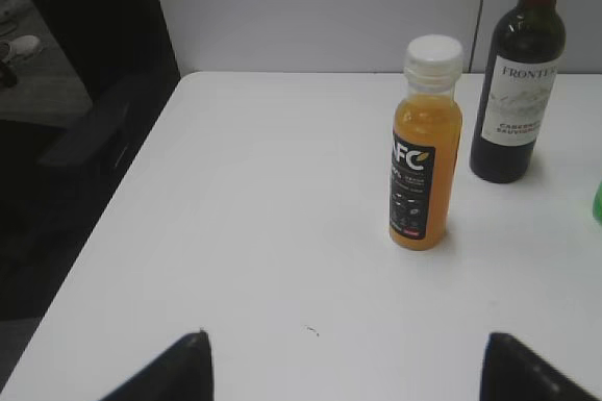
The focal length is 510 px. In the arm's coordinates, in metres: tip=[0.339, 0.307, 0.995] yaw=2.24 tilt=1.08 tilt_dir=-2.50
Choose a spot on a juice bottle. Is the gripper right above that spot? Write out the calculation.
Juice bottle: pixel (425, 146)
Going straight down, the gripper lands: below the image
Gap right in the image: about 0.070 m
Gap up in the image: about 0.249 m
Image right, in the arm's axes = (cos(yaw), sin(yaw)) = (cos(2.24), sin(2.24)) = (-0.620, 0.784)
Image up, in the arm's axes = (-sin(yaw), cos(yaw)) = (-0.784, -0.620)
Move = gap right * image right + gap up * image up = 0.070 * (-0.620, 0.784) + 0.249 * (-0.784, -0.620) = (-0.239, -0.099) m
Target = tip + move = (0.339, 0.307) + (-0.239, -0.099) = (0.100, 0.208) m
Distance to move = sqrt((-0.239)^2 + (-0.099)^2) = 0.259 m
Lined up (within 0.02 m)? 0.259 >= 0.02, so no
